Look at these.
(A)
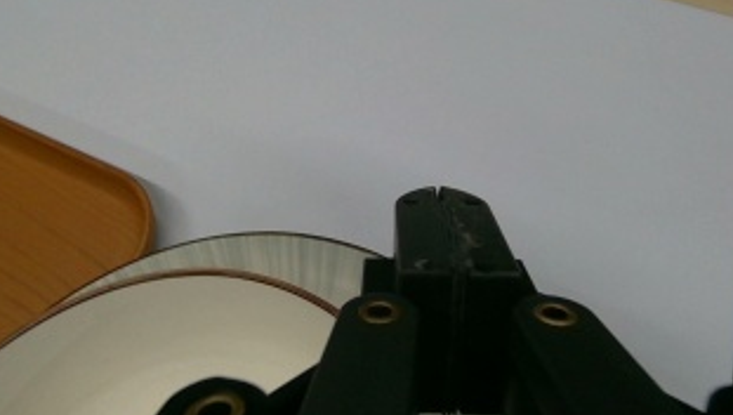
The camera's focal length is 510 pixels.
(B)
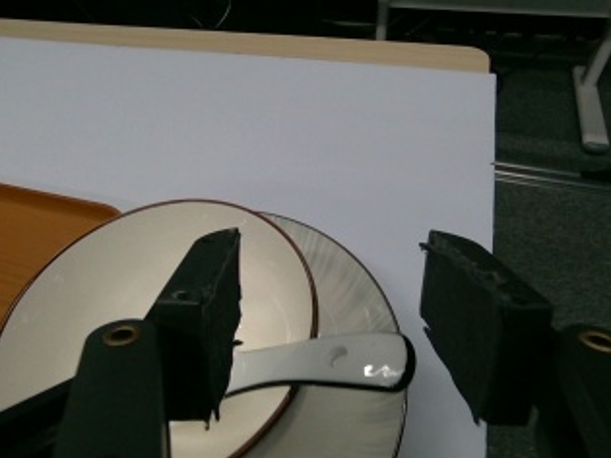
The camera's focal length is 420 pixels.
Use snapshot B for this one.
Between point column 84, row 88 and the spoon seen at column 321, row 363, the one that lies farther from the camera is point column 84, row 88.
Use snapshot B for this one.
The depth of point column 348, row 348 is twelve centimetres.
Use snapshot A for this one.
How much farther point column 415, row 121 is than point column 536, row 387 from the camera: eighteen centimetres.
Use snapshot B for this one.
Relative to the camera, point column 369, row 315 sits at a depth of twenty centimetres.
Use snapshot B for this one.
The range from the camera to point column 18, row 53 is forty-seven centimetres.
